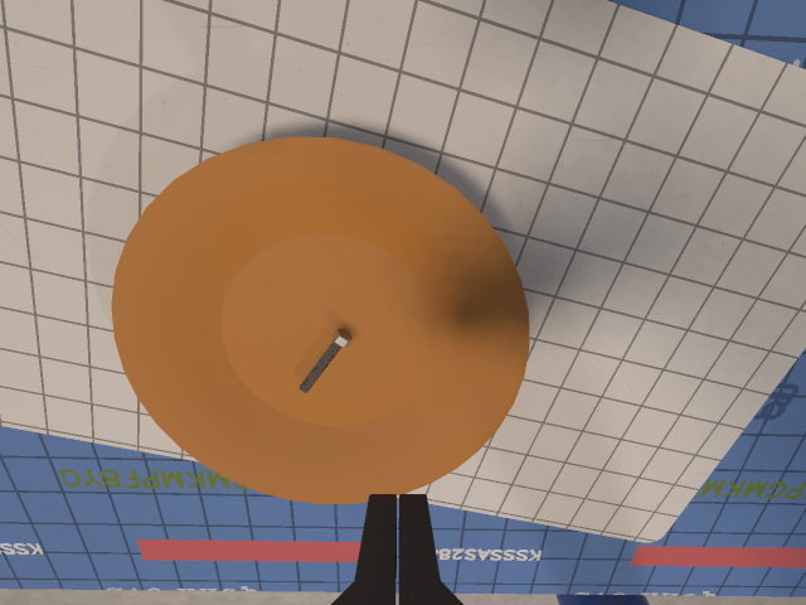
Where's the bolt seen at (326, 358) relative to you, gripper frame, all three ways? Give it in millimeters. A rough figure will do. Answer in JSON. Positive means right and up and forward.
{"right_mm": -39, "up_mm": 4, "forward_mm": 90}

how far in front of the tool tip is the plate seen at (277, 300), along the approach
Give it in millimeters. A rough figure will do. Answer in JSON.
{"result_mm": 97}

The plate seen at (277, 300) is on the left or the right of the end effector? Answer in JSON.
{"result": "left"}

